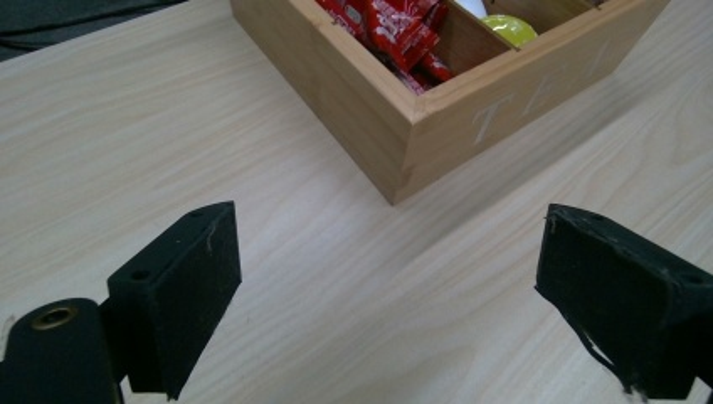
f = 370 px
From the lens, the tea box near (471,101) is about 18cm away.
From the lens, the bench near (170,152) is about 25cm away.
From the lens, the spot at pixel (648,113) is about 28cm away.
